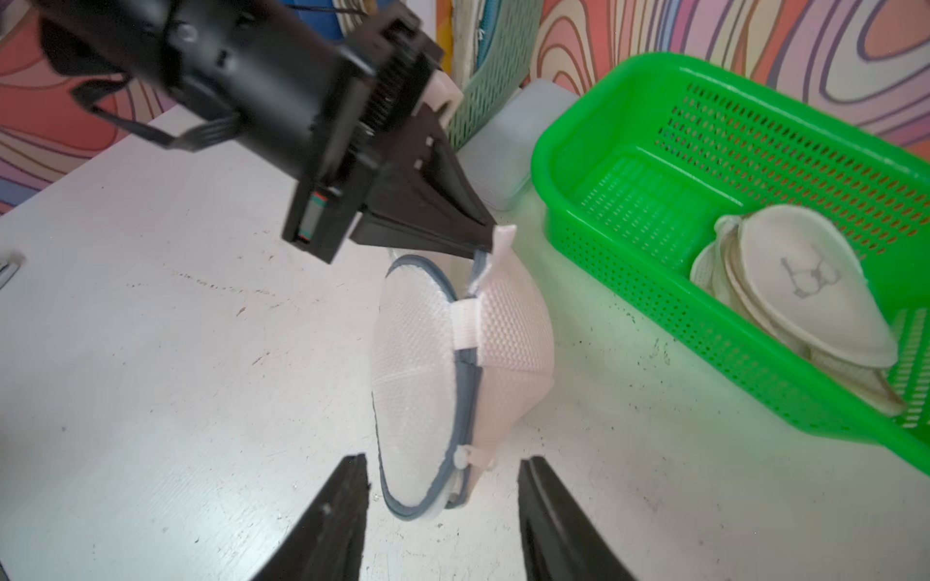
Operator: How far forward is the small white box at (498, 156), measured from the fingertips along where the gripper points (m)? Answer in JSON.
Robot: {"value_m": 0.353}
Operator: Let me know the depth of the green basket at (604, 166). Give it in m. Answer in JSON.
Robot: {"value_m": 0.422}
Operator: What is the lateral distance, with direction, from the gripper tips to the green basket at (604, 166) (m)? Answer in JSON. Positive means right.
Robot: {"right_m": 0.196}
Operator: Am I to the right of the small white box at (498, 156), meaning I should slide left? Answer in JSON.
Robot: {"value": false}
Operator: How far from the tips of my gripper is the laundry bag at (453, 363) (m)? Answer in JSON.
Robot: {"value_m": 0.071}
